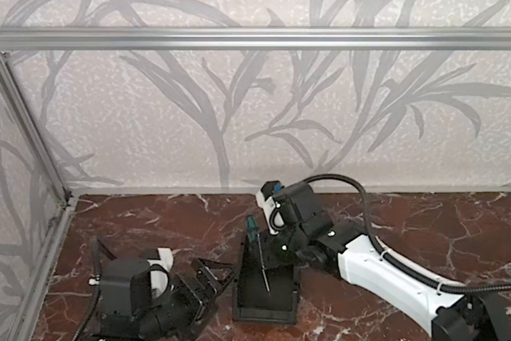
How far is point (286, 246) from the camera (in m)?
0.863
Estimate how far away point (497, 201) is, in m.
1.225
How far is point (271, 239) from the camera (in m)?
0.902
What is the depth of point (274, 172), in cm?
121.3
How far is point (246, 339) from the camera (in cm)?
99.2
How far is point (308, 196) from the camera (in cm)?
79.7
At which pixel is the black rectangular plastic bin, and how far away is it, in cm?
(282, 313), 98.0 cm
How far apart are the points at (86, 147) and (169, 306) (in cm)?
59.5
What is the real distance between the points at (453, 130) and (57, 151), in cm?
88.5
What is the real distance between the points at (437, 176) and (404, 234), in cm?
20.0
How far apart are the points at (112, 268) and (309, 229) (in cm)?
28.9
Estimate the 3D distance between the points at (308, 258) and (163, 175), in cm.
60.3
